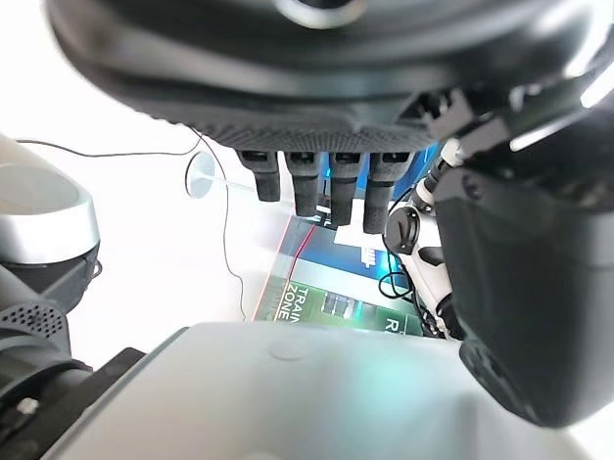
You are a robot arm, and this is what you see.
- Find the depth of the point at (x=547, y=404).
[A] 4.0 cm
[B] 2.1 cm
[C] 7.4 cm
- C
- Pick the nearer of the point at (x=560, y=69) and the point at (x=62, y=341).
[A] the point at (x=62, y=341)
[B] the point at (x=560, y=69)
- B
- The point at (x=77, y=379) is it farther from camera than the point at (x=406, y=160)?
[A] No
[B] Yes
- B
- Length of the straight line joining the point at (x=62, y=341) and the point at (x=406, y=160)?
[A] 27.0 cm
[B] 14.0 cm
[C] 51.8 cm
- A
- Could you estimate how far the point at (x=497, y=300) is from the camera?
[A] 4.3 cm
[B] 7.4 cm
- B
